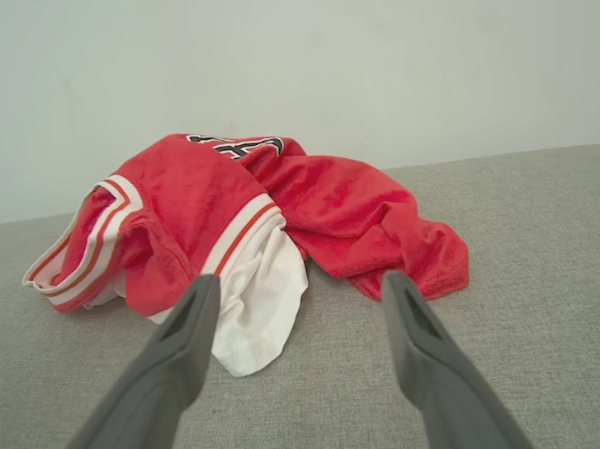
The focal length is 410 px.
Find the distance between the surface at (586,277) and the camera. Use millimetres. 257 mm
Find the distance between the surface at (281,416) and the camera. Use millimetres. 209 mm
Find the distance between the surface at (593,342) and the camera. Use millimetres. 212 mm
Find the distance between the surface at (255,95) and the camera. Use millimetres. 648 mm
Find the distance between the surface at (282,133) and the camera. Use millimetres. 671 mm
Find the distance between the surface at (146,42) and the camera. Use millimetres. 626 mm
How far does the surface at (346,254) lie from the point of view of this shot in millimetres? 278 mm
